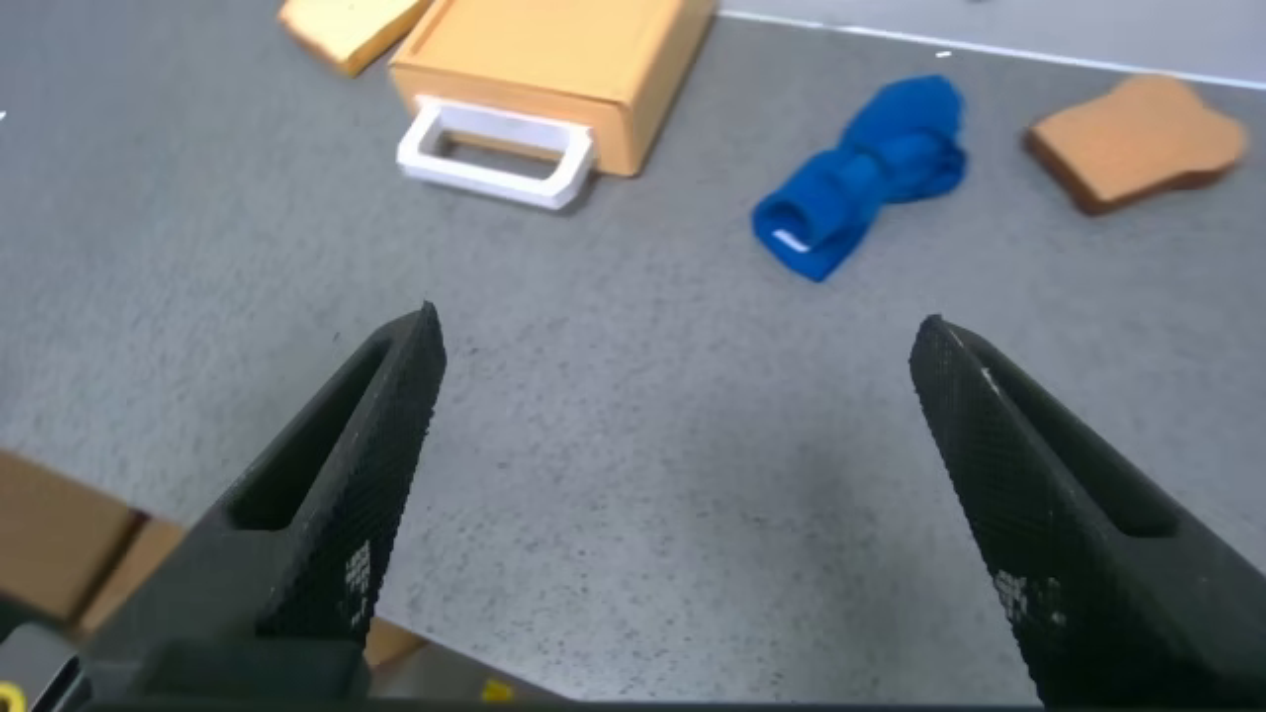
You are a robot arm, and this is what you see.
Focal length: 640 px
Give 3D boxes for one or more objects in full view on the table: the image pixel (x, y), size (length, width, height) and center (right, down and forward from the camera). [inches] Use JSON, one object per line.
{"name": "blue cloth", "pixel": [901, 147], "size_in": [6.4, 2.8, 2.2], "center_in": [6.4, -4.9, 17.6]}

